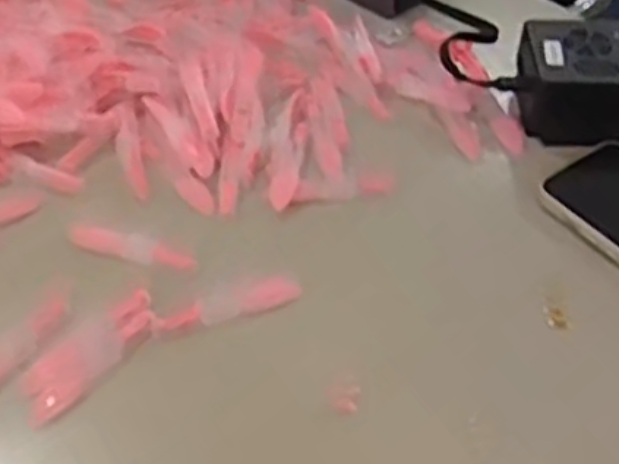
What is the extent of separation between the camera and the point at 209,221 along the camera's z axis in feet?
1.732

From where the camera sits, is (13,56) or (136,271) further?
(13,56)

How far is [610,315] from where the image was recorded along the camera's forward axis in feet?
1.595

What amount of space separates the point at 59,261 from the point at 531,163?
27.9cm

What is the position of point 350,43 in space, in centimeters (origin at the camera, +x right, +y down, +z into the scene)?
(2.8, -12.8, 62.9)

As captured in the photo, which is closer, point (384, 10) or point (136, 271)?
point (136, 271)

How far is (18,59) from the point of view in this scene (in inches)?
22.89

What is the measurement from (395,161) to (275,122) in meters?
0.080

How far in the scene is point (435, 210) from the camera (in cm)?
53.6

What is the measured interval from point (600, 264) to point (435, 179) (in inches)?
4.19

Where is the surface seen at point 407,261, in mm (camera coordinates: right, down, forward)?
(53, 16, 510)

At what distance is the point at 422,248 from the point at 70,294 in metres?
0.189

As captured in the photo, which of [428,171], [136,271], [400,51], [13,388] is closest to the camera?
[13,388]

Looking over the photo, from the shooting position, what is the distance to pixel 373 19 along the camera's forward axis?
0.673 m

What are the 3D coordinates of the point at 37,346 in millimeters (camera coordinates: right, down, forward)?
(-135, 56, 472)

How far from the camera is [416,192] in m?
0.546

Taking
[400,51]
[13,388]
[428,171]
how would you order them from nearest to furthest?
[13,388] → [428,171] → [400,51]

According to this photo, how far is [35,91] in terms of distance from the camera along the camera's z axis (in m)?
0.561

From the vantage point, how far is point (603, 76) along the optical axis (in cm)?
55.1

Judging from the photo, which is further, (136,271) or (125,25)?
(125,25)

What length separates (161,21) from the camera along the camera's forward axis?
0.650m

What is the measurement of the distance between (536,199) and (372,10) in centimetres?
22.4

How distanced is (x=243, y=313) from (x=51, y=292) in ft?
0.334
